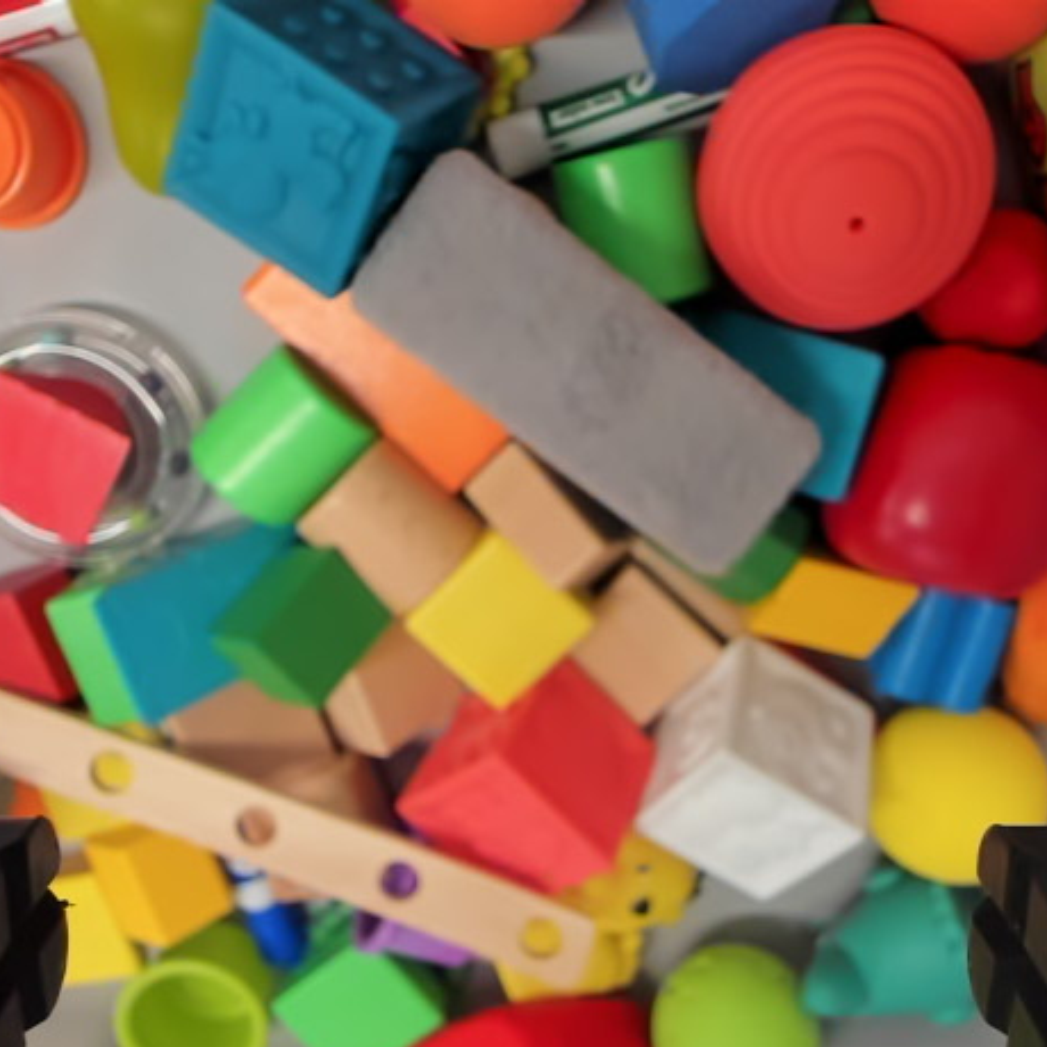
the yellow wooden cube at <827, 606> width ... 1.6 inches
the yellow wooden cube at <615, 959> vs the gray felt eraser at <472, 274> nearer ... the gray felt eraser
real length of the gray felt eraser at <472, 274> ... 5.0 inches
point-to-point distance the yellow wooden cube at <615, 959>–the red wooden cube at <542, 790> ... 4.1 inches
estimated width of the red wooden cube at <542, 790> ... 2.8 inches
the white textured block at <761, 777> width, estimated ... 3.1 inches
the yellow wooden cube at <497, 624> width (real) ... 1.7 inches
